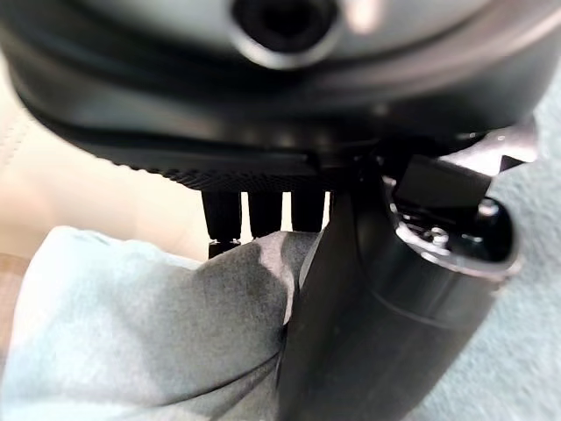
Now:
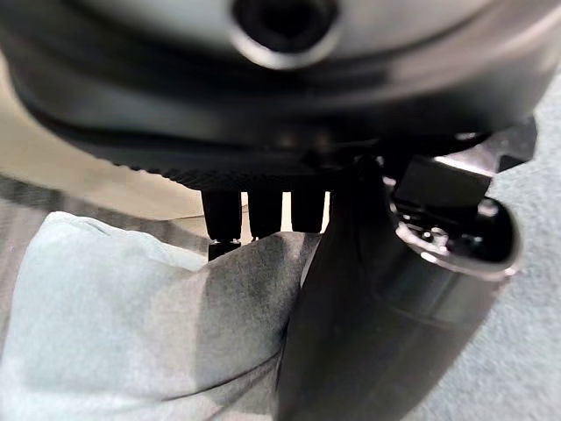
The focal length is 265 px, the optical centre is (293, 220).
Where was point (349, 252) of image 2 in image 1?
on the gripper
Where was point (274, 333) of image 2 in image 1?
moved
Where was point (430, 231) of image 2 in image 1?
on the gripper
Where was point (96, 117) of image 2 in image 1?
on the gripper
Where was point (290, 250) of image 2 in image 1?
moved
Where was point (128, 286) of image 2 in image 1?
moved
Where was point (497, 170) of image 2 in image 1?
on the gripper
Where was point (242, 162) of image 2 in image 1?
on the gripper
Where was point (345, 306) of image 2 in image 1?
on the gripper
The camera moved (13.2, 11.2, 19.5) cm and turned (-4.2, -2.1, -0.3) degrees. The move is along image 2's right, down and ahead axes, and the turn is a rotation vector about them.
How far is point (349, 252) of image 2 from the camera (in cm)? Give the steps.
In image 1: it moves with the camera, so can't triangulate
Depth: about 6.2 cm
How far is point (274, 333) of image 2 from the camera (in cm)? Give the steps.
In image 1: it moved, so can't triangulate
Depth: about 8.6 cm
